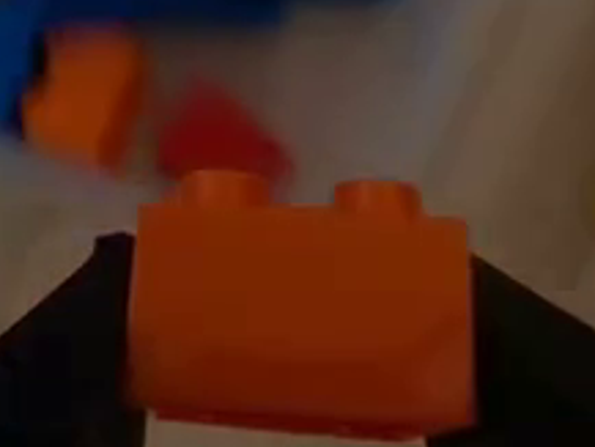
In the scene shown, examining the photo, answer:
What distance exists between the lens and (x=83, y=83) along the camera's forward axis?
0.717ft

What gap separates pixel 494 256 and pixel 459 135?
35mm

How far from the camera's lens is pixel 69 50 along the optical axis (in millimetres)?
219

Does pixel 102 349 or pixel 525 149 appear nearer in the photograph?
pixel 102 349

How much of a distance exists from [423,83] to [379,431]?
0.612 ft

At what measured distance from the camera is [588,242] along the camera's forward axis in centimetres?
25.9

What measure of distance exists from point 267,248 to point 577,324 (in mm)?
29

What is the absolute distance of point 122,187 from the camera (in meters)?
0.237

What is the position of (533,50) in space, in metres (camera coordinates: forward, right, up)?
(0.261, 0.068, 0.050)

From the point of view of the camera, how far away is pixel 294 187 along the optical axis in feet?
0.834

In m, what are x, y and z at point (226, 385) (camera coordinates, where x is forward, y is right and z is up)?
(0.080, -0.007, -0.014)

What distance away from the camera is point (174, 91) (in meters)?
0.252

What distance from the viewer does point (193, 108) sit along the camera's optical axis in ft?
0.724

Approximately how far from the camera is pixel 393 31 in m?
0.259

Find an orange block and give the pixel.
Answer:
(300, 305)

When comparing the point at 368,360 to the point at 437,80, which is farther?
the point at 437,80

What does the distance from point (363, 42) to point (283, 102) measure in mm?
29

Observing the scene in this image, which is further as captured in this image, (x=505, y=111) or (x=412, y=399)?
(x=505, y=111)
